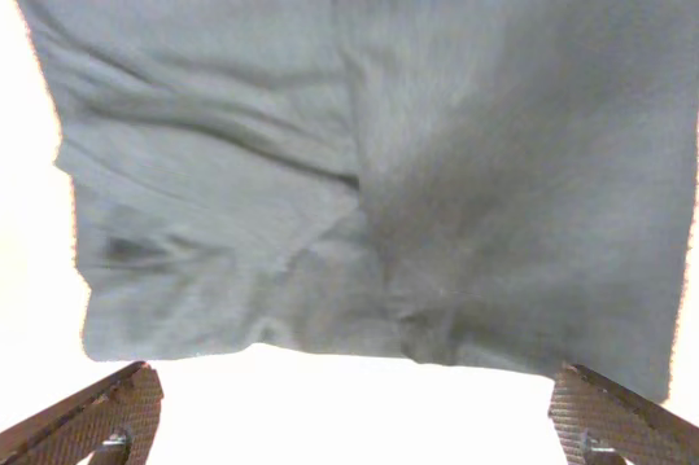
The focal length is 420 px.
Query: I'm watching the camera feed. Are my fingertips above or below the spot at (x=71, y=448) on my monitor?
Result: Above.
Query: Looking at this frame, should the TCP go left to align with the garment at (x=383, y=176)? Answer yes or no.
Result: No.
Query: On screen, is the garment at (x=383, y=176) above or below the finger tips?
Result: Above.
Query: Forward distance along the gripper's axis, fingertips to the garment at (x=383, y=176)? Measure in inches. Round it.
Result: Approximately 6 inches.
